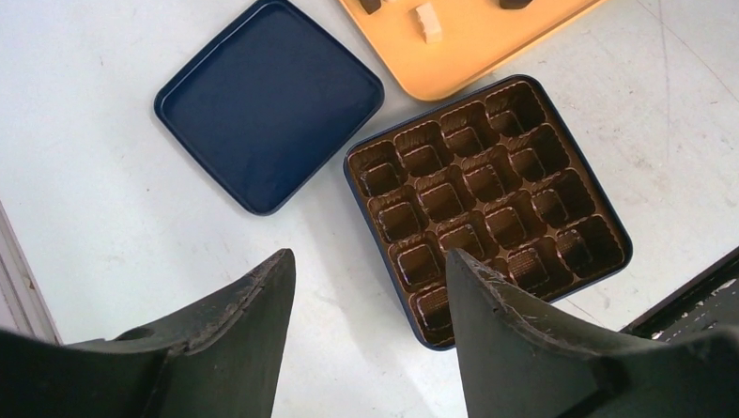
**How far is point <631, 82> from where the picture was taken? (in cm)**
39.0 centimeters

**Depth to point <118, 215>, please. (in cm)**
41.6 centimeters

**What's the z-distance of point <77, 188> from the camera? (in cm)**
42.7 centimeters

**What is the distance between the camera and point <642, 224>? (in cm)**
36.5 centimeters

**Depth check: which is nearer the camera, point <499, 95> or point <531, 13>?**
point <499, 95>

**Find the depth of point <454, 23>. (in cm)**
41.7 centimeters

